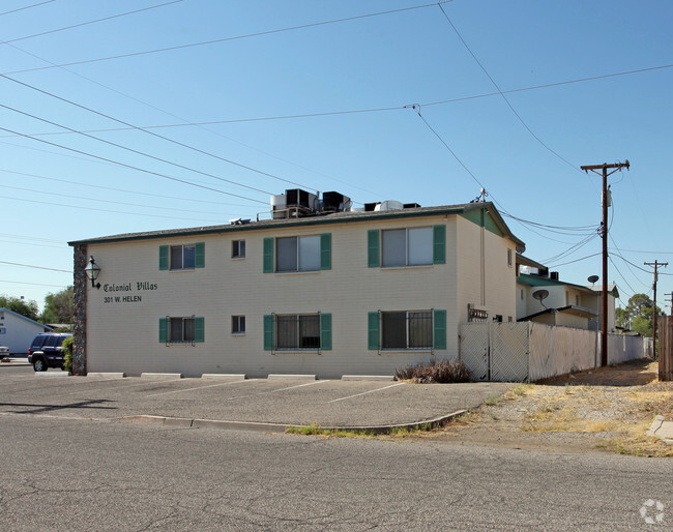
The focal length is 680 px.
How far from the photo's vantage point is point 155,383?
901 inches

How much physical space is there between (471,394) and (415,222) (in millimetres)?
7266

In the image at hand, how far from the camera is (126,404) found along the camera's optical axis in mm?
16906

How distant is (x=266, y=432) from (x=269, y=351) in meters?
12.0

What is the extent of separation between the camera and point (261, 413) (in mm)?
14508

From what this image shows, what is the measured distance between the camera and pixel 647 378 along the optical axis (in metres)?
23.2

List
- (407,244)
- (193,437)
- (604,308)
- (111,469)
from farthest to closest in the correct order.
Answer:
(604,308) → (407,244) → (193,437) → (111,469)

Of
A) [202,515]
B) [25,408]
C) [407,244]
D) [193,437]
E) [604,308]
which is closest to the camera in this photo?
[202,515]

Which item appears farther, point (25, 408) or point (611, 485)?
point (25, 408)

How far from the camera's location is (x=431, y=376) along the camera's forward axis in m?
20.9

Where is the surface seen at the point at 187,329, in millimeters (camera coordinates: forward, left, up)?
(26609, 5833, -2500)

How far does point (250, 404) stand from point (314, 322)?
814 centimetres

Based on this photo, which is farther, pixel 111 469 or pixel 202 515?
pixel 111 469

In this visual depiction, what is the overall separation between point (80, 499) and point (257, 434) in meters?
5.41

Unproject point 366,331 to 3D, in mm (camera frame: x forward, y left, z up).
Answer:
(23047, -1003, -2236)

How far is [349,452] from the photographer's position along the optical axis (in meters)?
9.98

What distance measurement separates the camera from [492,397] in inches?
635

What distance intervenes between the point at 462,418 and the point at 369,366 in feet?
30.9

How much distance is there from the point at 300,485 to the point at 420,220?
51.4 feet

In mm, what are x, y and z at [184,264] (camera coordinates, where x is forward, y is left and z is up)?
(26859, 6011, 62)

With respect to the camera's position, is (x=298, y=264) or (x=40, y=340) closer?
(x=298, y=264)

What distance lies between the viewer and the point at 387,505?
674cm

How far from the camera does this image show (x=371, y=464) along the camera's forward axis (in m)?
9.01
